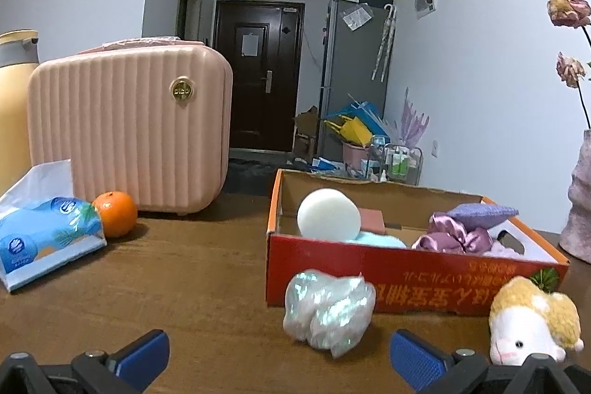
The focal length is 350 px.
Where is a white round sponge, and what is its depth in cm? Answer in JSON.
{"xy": [327, 215], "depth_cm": 33.4}
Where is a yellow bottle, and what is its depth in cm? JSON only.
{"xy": [6, 108], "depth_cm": 39.3}
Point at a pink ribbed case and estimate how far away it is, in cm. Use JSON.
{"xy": [129, 122], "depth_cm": 40.4}
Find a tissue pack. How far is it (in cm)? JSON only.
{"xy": [43, 234], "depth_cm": 29.8}
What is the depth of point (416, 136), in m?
2.030
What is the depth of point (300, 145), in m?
4.513
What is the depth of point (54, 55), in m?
2.127
